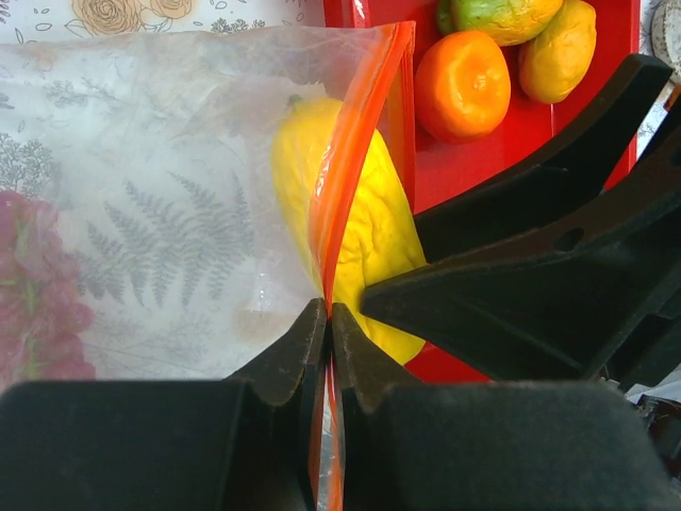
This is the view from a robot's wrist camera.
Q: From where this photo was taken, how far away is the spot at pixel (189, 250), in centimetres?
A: 30.5
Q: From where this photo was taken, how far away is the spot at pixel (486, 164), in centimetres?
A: 40.7
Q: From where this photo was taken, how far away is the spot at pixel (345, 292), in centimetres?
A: 16.3
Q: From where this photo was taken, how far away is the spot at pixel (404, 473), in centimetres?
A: 2.8
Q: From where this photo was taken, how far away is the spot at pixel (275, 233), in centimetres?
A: 33.1
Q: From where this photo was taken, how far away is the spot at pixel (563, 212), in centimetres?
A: 16.9
